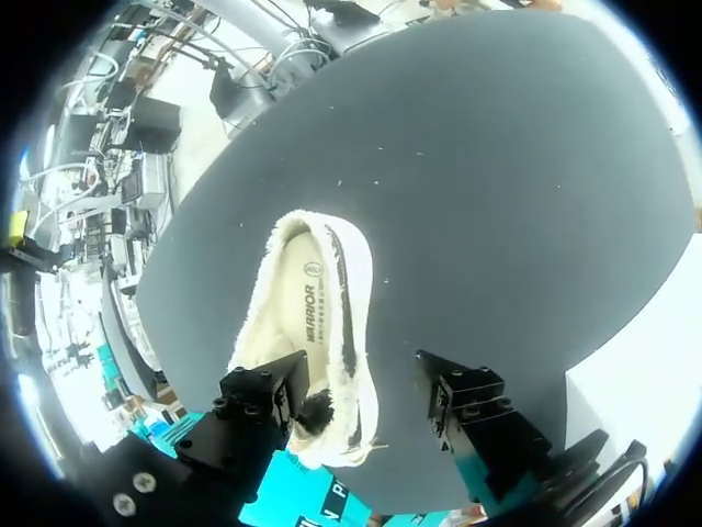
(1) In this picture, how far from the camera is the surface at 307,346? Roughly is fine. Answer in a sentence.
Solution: The surface at 307,346 appears at a camera distance of 14 cm.
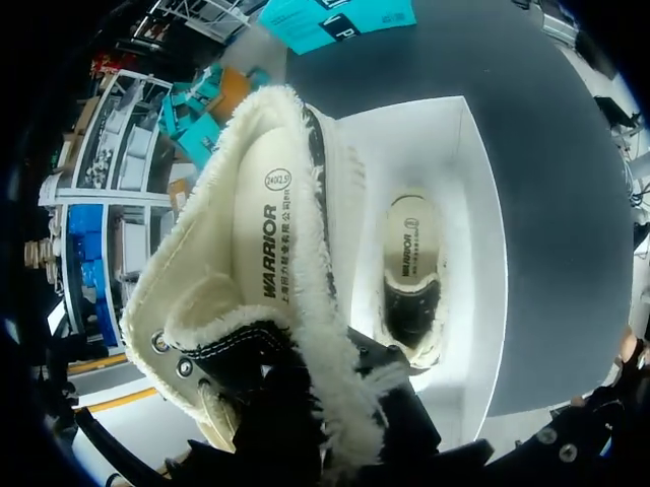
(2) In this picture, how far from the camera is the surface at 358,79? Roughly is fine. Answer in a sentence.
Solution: The surface at 358,79 appears at a camera distance of 29 cm.
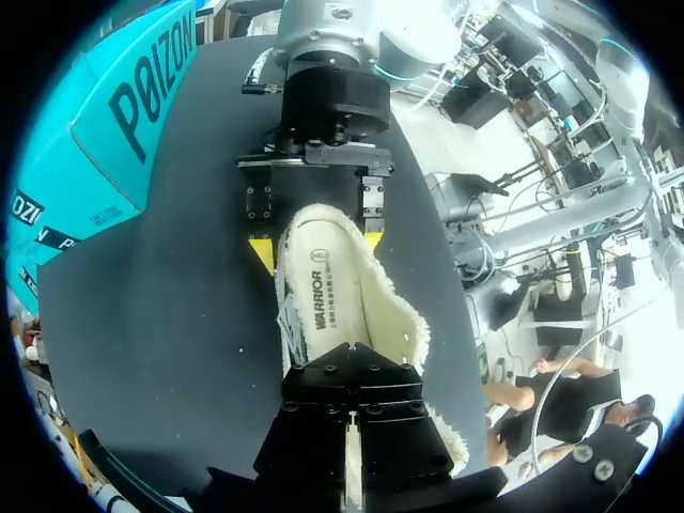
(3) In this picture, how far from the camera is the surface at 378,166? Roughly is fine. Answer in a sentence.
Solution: The surface at 378,166 appears at a camera distance of 18 cm.
